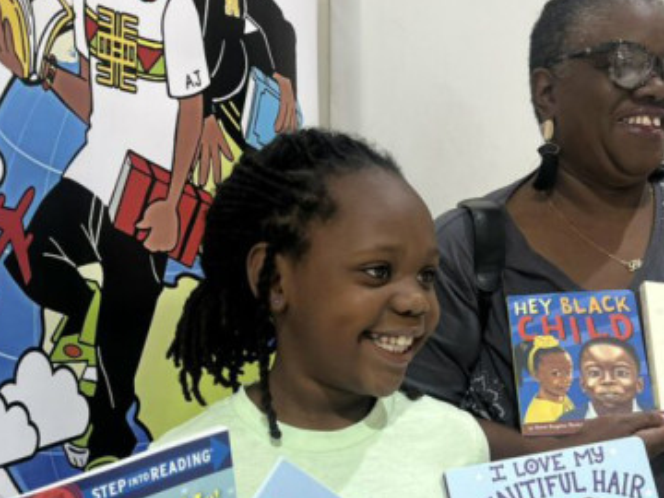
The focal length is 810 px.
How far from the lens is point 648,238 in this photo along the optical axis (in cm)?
130

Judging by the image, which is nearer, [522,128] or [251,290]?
[251,290]

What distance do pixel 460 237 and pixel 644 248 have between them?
31 centimetres

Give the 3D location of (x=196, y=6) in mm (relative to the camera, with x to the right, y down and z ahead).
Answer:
(-197, -352, 1185)

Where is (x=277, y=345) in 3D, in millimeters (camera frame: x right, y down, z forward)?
(-68, 121, 1015)

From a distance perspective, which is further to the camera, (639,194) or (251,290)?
(639,194)

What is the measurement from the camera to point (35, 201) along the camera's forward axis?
3.18 feet

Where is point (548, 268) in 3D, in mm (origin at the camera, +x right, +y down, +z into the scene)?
(326, 30, 1227)

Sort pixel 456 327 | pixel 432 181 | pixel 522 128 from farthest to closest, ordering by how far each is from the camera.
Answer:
pixel 522 128 → pixel 432 181 → pixel 456 327

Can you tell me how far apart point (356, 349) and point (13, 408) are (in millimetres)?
414

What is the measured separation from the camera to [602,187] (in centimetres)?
131

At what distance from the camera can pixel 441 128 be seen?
5.74 feet

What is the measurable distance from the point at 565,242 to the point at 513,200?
0.11 m

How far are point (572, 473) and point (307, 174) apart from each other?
1.55 feet

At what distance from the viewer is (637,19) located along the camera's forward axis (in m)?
1.24

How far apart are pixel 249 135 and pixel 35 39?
40 centimetres

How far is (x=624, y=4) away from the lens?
1.25m

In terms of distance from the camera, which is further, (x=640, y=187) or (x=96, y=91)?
(x=640, y=187)

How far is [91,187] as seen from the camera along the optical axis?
1.04 meters

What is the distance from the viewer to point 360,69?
4.99ft

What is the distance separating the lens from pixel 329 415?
1.00 m

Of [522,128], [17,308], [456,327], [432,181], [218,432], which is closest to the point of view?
[218,432]

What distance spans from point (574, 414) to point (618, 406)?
0.23ft
